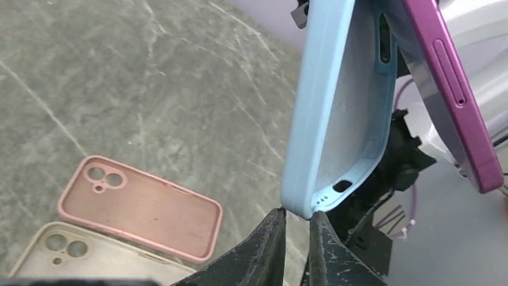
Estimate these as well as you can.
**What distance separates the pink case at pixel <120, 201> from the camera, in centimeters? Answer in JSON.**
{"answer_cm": 38.8}

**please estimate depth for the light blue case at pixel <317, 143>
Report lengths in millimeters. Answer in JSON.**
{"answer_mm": 120}

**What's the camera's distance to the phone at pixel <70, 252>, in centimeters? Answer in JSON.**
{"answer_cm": 33.8}

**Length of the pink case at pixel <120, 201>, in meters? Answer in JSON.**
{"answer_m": 0.153}

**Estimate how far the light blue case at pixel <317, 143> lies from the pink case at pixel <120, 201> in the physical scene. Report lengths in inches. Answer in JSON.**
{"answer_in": 13.2}

